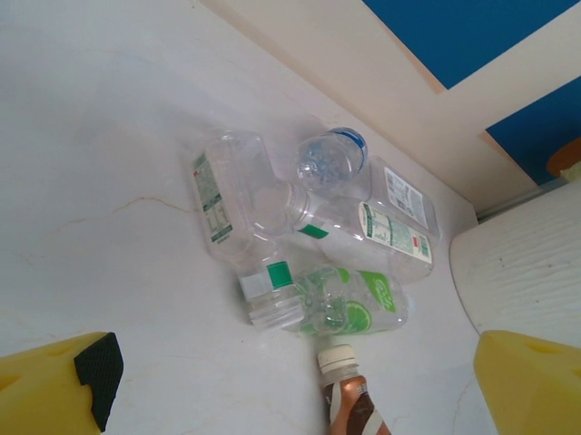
Where does the square green-labelled bottle at (227, 195) sit, left or right, with respect to the gripper? Answer in a sentence.
Horizontally, the square green-labelled bottle at (227, 195) is offset from the gripper to the left.
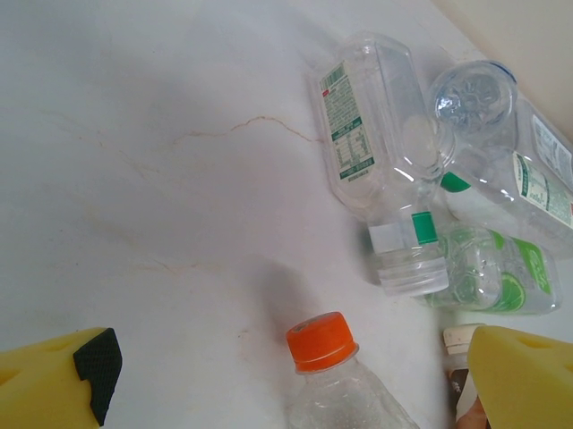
Where does the orange-capped bottle at (320, 344) sit, left or right, with respect to the gripper? Answer in a sentence.
Horizontally, the orange-capped bottle at (320, 344) is offset from the gripper to the right.
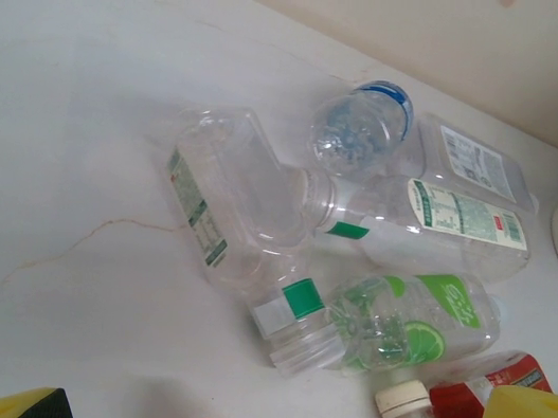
Where does the green-capped lime-label bottle at (396, 323) sit, left or right, with respect to the gripper? Answer in a sentence.
Horizontally, the green-capped lime-label bottle at (396, 323) is offset from the gripper to the right.
